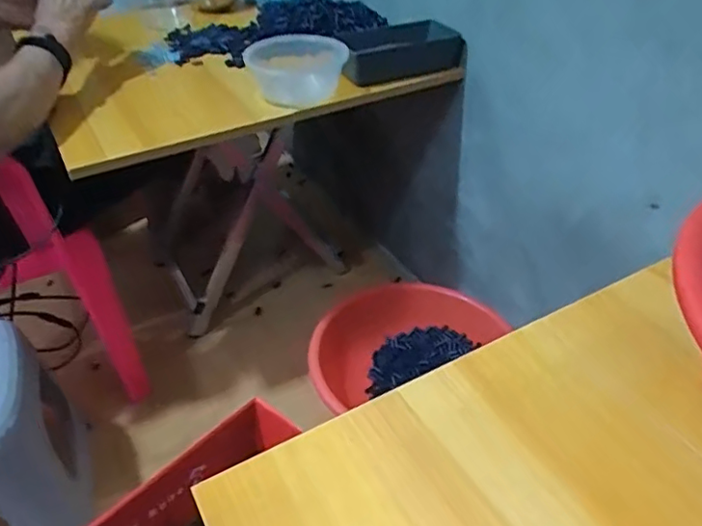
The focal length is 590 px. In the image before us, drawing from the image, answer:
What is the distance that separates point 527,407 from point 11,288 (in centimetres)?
72.1

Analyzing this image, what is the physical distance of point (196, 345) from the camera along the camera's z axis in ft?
3.876

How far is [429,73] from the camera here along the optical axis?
891 millimetres

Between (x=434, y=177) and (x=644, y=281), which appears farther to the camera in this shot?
(x=434, y=177)

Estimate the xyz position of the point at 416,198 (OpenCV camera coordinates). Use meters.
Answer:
(0.136, -0.134, 1.230)

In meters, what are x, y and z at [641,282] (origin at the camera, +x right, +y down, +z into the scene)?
(0.249, 0.017, 0.503)

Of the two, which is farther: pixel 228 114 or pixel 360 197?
pixel 360 197

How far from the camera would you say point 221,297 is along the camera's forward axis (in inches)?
46.70

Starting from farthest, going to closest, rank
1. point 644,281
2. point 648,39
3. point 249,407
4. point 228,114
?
point 228,114 > point 249,407 > point 648,39 > point 644,281

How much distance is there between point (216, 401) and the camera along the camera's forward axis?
108.3 cm

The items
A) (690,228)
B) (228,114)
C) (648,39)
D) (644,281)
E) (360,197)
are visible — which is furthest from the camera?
(360,197)

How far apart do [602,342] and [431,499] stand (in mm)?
190

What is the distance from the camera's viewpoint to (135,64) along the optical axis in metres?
0.908

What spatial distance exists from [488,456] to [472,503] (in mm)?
34

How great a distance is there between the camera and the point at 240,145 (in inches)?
47.57

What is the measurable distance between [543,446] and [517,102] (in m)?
0.548

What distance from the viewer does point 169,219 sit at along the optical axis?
4.617 feet

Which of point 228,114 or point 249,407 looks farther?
point 228,114

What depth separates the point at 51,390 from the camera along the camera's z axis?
0.913m

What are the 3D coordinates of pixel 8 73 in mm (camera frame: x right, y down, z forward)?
(-392, -217, 671)

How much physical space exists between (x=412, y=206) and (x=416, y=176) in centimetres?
7.2

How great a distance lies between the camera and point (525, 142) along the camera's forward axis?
805 mm

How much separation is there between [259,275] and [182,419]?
14.57 inches
